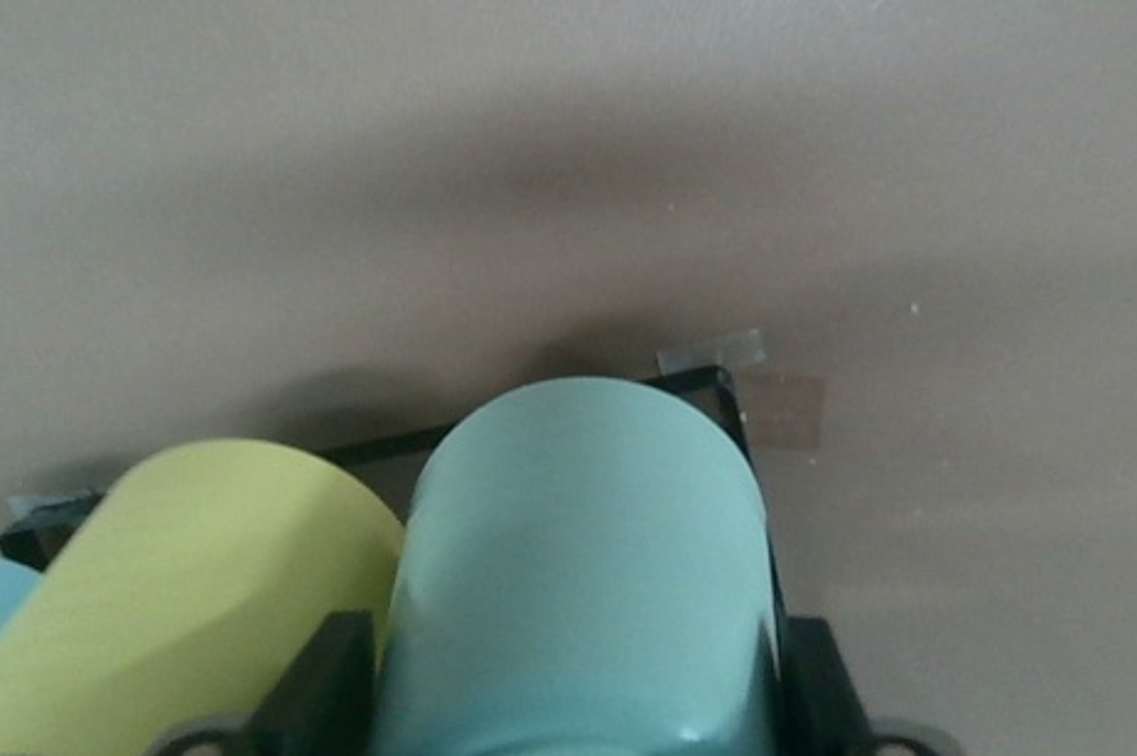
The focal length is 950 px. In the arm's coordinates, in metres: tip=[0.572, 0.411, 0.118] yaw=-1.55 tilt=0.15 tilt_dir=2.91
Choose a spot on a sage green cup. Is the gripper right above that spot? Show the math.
Sage green cup: pixel (570, 580)
Spot straight below the gripper: (584, 658)
Gap right in the image ≈ -0.001 m
Gap up in the image ≈ 0.023 m
Image right, in the arm's axes = (cos(yaw), sin(yaw)) = (cos(-1.55), sin(-1.55)) = (0.021, -1.000)
Image up, in the arm's axes = (-sin(yaw), cos(yaw)) = (1.000, 0.021)
Move = gap right * image right + gap up * image up = -0.001 * (0.021, -1.000) + 0.023 * (1.000, 0.021) = (0.023, 0.001) m
New position = tip + move = (0.572, 0.411) + (0.023, 0.001) = (0.595, 0.412) m
Distance to move = sqrt(0.023^2 + 0.001^2) = 0.023 m
Lined up (within 0.02 m)? 0.023 >= 0.02, so no
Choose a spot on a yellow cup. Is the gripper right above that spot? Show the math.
Yellow cup: pixel (202, 580)
Spot straight below the gripper: (584, 658)
Gap right in the image ≈ -0.068 m
Gap up in the image ≈ 0.011 m
Image right, in the arm's axes = (cos(yaw), sin(yaw)) = (cos(-1.55), sin(-1.55)) = (0.021, -1.000)
Image up, in the arm's axes = (-sin(yaw), cos(yaw)) = (1.000, 0.021)
Move = gap right * image right + gap up * image up = -0.068 * (0.021, -1.000) + 0.011 * (1.000, 0.021) = (0.010, 0.068) m
New position = tip + move = (0.572, 0.411) + (0.010, 0.068) = (0.582, 0.479) m
Distance to move = sqrt(0.010^2 + 0.068^2) = 0.069 m
Lined up (within 0.02 m)? 0.069 >= 0.02, so no
